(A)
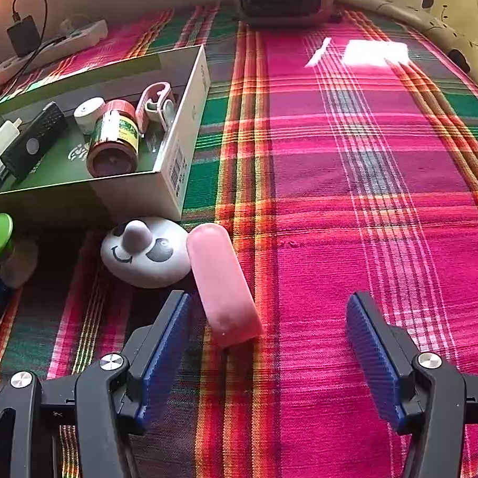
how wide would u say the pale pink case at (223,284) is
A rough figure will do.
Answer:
The pale pink case at (223,284) has a width of 2 cm.
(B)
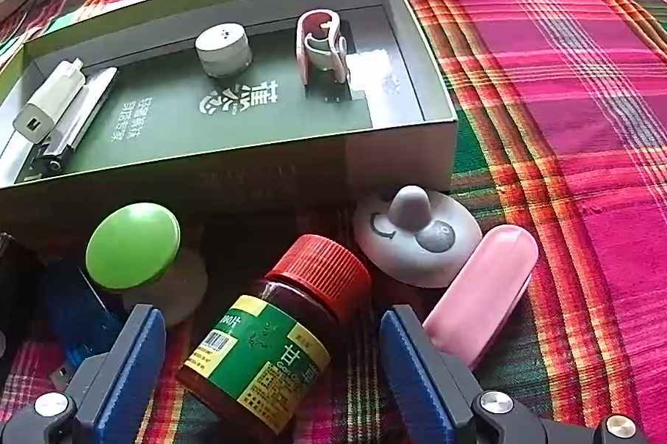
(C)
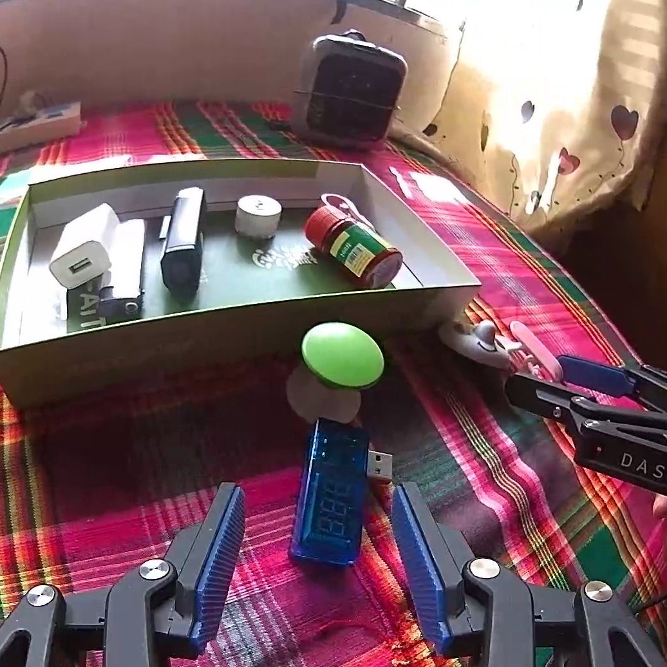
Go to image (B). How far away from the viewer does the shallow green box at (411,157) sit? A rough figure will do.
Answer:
Seen from the camera, the shallow green box at (411,157) lies at a depth of 14 cm.
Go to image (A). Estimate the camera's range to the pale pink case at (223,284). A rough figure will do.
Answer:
Relative to the camera, the pale pink case at (223,284) sits at a depth of 11 cm.
